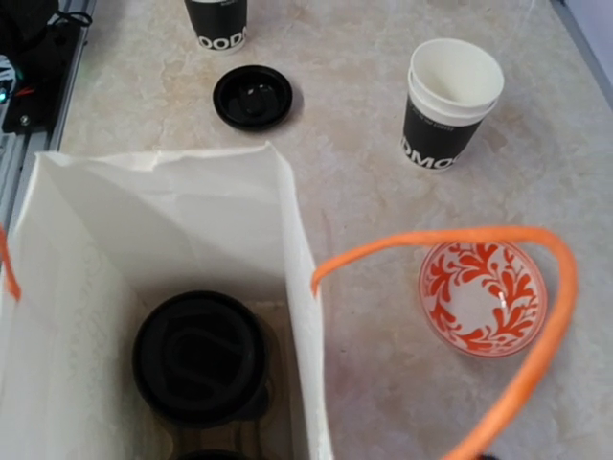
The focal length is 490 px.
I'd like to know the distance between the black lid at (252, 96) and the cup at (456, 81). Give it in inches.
roughly 9.1 inches
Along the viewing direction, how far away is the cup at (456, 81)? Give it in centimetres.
roughly 47.0 centimetres
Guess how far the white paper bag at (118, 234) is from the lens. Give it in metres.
roughly 0.269 metres
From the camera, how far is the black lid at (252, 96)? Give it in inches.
roughly 22.0 inches
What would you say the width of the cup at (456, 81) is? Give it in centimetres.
roughly 7.9 centimetres
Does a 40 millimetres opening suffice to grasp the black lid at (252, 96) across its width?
no
